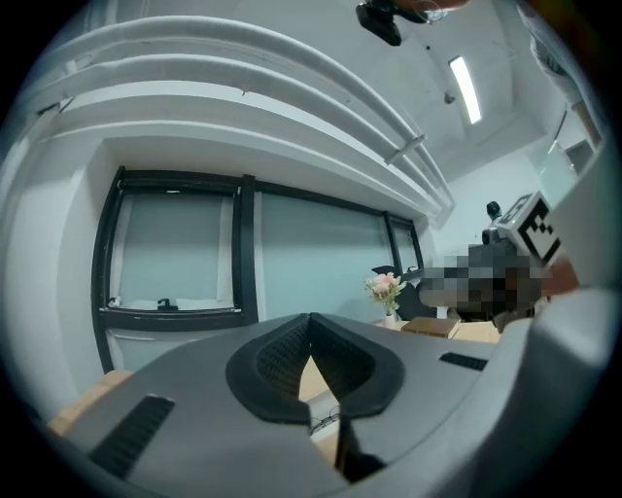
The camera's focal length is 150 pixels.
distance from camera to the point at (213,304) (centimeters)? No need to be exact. 72 cm
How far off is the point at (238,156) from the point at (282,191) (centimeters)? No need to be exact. 42 cm
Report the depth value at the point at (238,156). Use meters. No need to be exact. 0.73 m
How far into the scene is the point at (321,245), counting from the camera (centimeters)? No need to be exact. 120 cm
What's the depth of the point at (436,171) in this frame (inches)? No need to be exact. 50 in
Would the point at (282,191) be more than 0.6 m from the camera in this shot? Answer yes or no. yes
